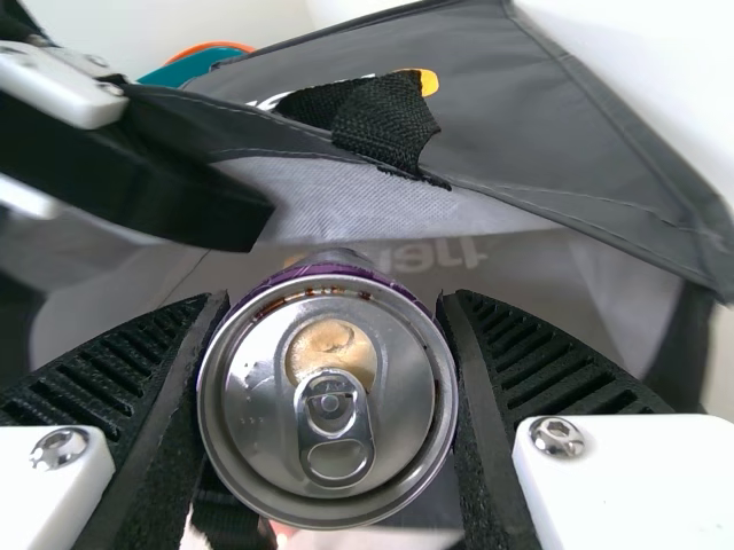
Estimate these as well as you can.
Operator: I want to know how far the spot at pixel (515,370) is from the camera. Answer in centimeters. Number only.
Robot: 8.6
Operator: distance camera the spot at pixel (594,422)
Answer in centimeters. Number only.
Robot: 6.6
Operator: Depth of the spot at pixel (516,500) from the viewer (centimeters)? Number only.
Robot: 6.2
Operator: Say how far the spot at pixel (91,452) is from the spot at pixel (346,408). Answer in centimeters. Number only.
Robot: 4.5
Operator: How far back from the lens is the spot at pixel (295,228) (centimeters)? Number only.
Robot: 19.0
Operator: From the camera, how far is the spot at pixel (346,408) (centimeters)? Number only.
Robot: 9.2
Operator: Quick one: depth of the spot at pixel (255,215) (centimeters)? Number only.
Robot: 17.1
